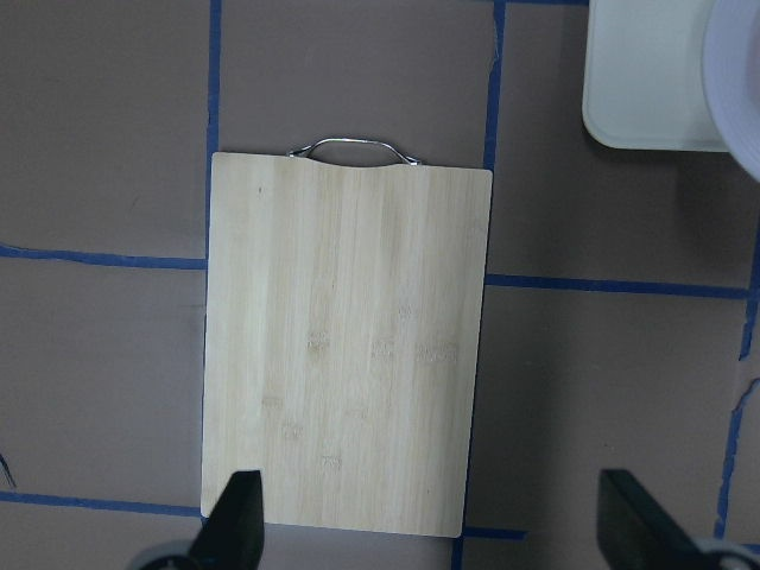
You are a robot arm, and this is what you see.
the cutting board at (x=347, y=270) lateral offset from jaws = 4.7 cm to the left.
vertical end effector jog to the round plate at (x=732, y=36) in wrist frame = 20.3 cm up.
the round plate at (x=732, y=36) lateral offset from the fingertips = 22.3 cm to the right.
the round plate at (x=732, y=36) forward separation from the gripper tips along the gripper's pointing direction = 23.9 cm.
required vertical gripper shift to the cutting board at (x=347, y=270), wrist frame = 3.5 cm up.
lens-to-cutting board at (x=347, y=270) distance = 48.5 cm.
